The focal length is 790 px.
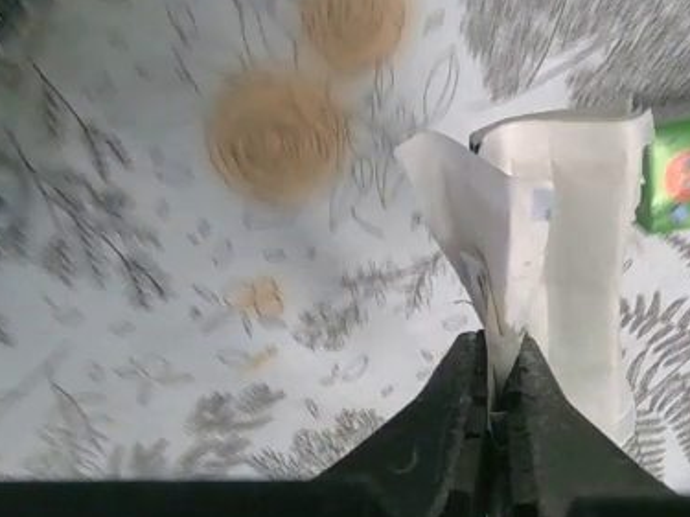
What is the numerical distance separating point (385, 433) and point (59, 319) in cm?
18.4

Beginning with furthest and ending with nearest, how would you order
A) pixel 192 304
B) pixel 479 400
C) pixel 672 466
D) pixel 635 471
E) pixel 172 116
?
pixel 672 466 > pixel 192 304 > pixel 172 116 > pixel 479 400 > pixel 635 471

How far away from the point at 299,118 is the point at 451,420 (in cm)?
14.8

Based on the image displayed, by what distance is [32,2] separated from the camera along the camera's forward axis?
0.220 meters

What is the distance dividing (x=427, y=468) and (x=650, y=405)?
220 mm

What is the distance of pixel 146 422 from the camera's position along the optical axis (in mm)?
276

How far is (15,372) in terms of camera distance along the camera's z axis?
0.267 metres

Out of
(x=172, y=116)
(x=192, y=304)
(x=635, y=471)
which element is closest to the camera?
(x=635, y=471)

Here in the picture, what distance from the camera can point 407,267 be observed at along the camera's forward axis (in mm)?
252

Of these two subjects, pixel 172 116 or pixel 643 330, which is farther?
pixel 643 330

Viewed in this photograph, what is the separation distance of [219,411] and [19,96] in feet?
0.369

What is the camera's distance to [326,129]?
0.765ft

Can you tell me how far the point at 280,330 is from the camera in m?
0.261

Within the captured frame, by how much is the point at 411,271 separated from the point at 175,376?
0.083 metres

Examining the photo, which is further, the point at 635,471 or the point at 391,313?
the point at 391,313

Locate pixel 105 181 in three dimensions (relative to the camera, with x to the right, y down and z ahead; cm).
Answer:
(-6.5, -2.2, 24.0)

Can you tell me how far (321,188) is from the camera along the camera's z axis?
0.790 feet

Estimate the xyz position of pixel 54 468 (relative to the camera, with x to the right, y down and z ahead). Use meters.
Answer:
(-0.093, 0.069, 0.283)

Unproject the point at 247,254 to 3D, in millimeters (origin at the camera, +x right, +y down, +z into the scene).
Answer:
(-28, -1, 250)

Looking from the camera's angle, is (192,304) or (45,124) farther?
(192,304)

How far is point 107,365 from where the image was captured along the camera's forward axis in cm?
26.7

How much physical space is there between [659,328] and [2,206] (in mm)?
206

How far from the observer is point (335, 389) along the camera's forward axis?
27.1 cm
